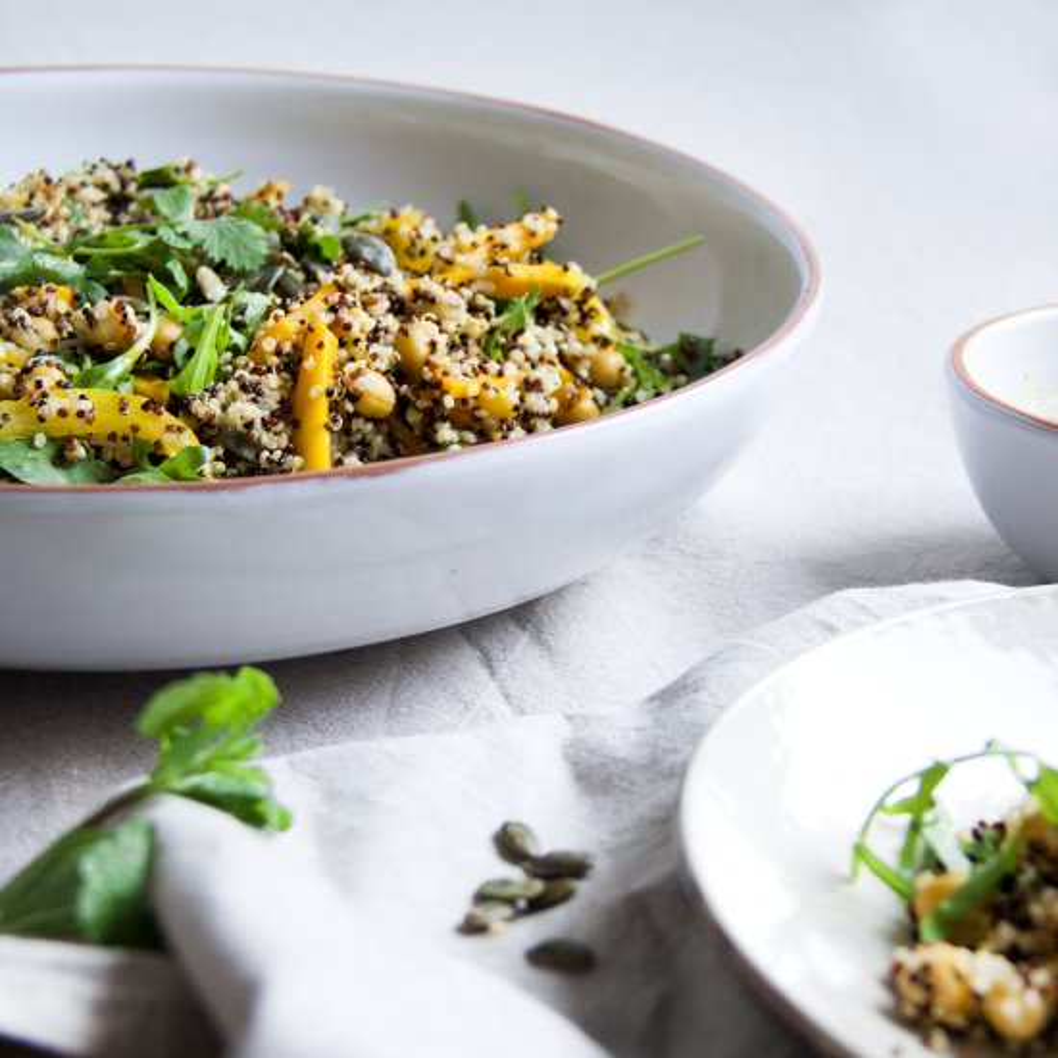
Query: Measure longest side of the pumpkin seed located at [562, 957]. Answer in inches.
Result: Around 0.5 inches.
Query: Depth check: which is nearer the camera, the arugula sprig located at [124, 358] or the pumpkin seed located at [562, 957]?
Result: The pumpkin seed.
